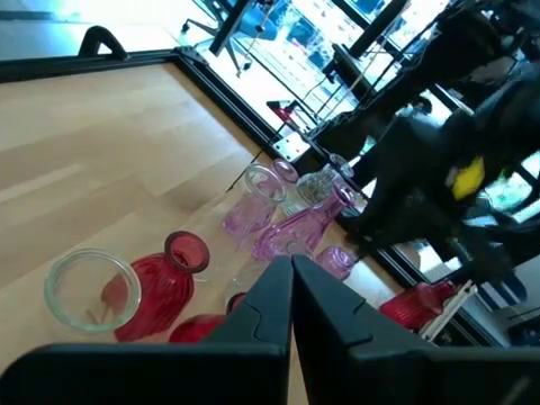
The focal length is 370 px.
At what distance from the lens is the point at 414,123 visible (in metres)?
0.301

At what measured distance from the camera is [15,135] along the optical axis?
42.0cm

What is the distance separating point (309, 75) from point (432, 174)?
3.049m

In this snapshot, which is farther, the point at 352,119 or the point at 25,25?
the point at 25,25

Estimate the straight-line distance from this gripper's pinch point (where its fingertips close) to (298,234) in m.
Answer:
0.355

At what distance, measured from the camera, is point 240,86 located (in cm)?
86.1

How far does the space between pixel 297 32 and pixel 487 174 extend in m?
3.109

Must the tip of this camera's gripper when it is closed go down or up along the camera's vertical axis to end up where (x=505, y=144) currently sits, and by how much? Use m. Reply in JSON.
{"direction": "up", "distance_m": 0.064}

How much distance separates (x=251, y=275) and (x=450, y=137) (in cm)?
27.3

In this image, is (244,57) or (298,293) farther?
(244,57)

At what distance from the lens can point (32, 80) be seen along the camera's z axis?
0.489 m

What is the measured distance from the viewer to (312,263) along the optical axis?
0.098 metres

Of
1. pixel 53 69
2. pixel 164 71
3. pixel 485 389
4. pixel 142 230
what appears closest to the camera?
pixel 485 389

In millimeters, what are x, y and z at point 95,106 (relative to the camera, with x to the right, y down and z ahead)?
(-264, -145, 535)

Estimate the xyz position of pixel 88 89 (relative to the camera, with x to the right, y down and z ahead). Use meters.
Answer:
(-0.281, -0.175, 0.549)

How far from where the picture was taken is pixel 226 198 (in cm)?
58.3

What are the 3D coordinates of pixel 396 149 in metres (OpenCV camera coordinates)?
(0.106, -0.045, 0.311)

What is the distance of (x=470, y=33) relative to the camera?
46.9 centimetres

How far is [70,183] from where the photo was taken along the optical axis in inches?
16.76

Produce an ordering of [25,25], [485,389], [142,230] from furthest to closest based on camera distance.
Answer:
1. [25,25]
2. [142,230]
3. [485,389]

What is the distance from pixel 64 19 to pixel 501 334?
151.91 inches

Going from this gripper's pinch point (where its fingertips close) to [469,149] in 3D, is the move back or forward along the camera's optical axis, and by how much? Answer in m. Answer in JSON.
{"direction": "forward", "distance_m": 0.182}

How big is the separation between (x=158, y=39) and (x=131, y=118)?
2327 millimetres

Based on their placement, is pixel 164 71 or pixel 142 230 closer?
pixel 142 230

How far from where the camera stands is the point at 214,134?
2.249 ft

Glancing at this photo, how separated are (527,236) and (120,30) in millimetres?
2529

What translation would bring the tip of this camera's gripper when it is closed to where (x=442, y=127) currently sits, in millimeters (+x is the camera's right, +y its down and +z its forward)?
(136, -82, 195)
